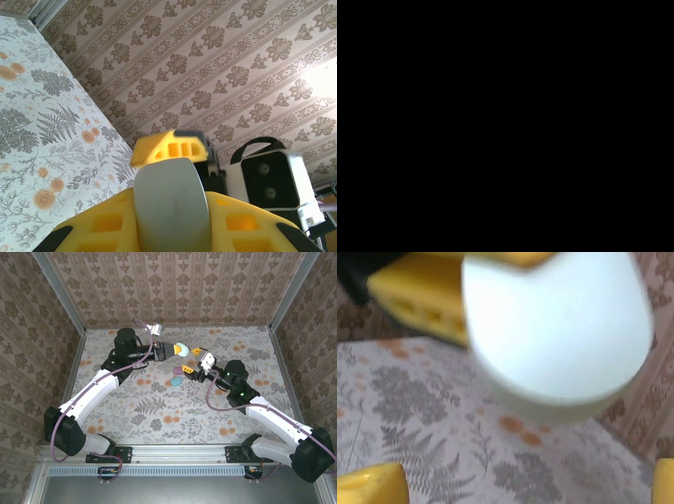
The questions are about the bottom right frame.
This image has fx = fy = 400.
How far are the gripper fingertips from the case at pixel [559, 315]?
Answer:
4.1 cm.
